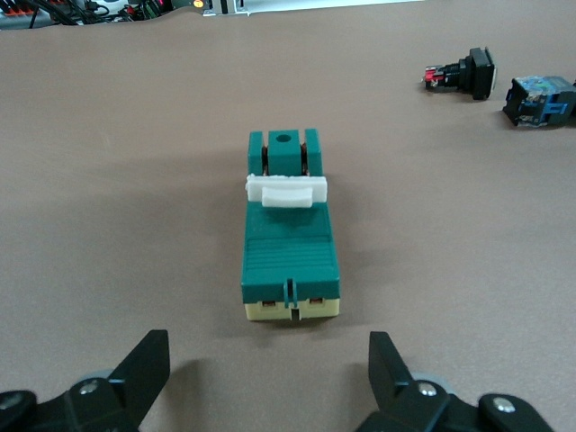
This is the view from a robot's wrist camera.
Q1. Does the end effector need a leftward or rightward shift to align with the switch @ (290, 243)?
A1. right

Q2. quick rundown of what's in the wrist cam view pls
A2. A teal part with a white piece across it and a cream base sits in the middle of a plain tan surface. Two small dark components, one with red bits and one with blue, are at the upper right, and some wiring and hardware shows at the top left edge. Two black gripper fingers come in from the bottom corners, with nothing held between them.

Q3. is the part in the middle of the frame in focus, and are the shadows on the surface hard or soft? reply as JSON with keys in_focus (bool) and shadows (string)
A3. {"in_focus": true, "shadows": "soft"}

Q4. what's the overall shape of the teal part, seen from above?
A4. Roughly an elongated rectangle

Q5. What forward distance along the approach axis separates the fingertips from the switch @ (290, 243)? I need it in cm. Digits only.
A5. 0.5

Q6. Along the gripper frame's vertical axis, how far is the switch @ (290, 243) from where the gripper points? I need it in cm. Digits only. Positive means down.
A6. -5.1

